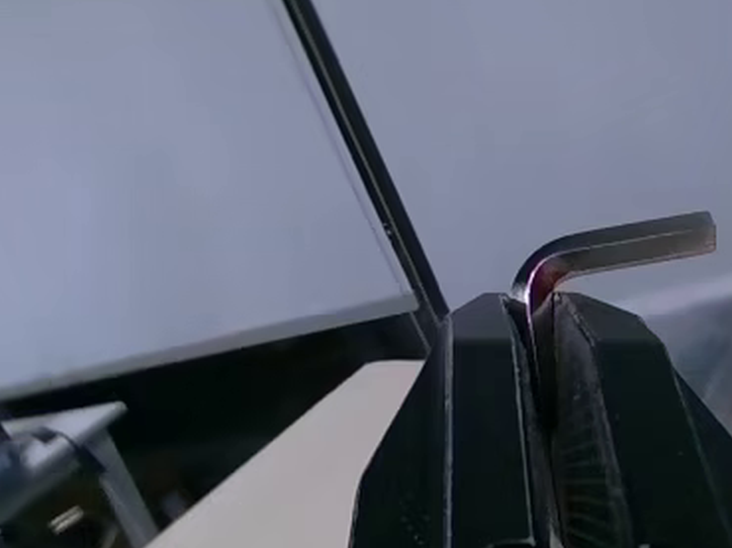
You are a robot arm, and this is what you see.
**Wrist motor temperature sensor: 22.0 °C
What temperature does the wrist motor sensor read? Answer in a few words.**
22.0 °C

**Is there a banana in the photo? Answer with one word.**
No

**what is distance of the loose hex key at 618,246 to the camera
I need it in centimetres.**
9.6

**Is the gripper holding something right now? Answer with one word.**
Yes

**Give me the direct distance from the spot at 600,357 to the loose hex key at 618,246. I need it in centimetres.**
2.7

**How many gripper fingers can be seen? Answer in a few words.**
Two fingers

